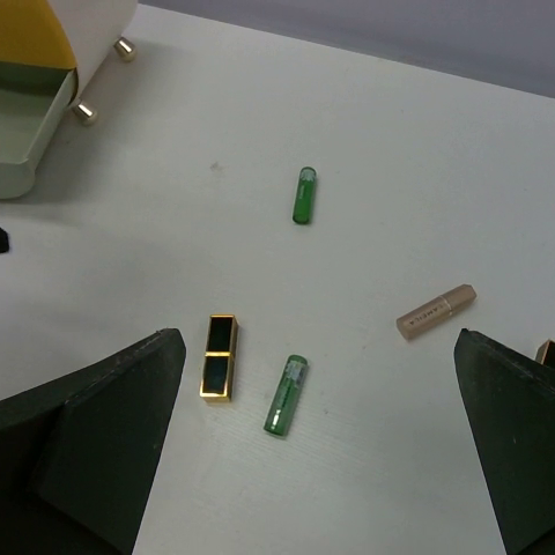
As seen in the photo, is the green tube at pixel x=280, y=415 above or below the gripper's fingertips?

The green tube at pixel x=280, y=415 appears below the gripper's fingertips in the photo.

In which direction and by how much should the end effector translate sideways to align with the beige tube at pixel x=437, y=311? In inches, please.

The arm's lateral step to align the jaws with the beige tube at pixel x=437, y=311 is 4.3 inches right.

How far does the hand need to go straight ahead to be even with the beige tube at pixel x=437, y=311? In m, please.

For the fingertips to be even with the beige tube at pixel x=437, y=311, the arm must advance 0.167 meters.

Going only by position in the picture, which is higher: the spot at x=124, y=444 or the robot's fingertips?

The robot's fingertips are higher in the picture.

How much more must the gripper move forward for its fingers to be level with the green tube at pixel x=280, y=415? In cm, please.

Only counting the approach direction, the green tube at pixel x=280, y=415 is forward of the fingertip plane by 7.7 centimeters.

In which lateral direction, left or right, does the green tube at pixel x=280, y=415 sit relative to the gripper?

To bring the tool in line with the green tube at pixel x=280, y=415, nudge it left.

